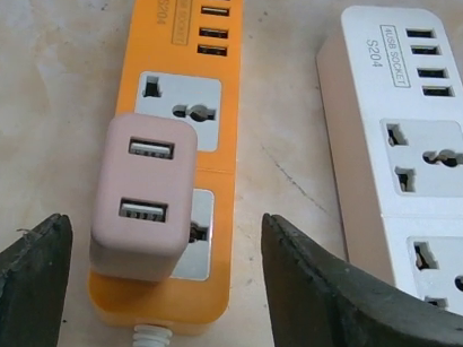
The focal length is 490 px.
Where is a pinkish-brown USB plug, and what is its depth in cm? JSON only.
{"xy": [148, 166], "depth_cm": 13.2}
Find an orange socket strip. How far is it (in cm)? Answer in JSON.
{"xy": [188, 8], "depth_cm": 21.6}
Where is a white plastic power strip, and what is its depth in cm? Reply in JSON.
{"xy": [425, 220], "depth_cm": 17.9}
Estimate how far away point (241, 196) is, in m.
0.213
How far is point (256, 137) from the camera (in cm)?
22.6
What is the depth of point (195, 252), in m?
0.168
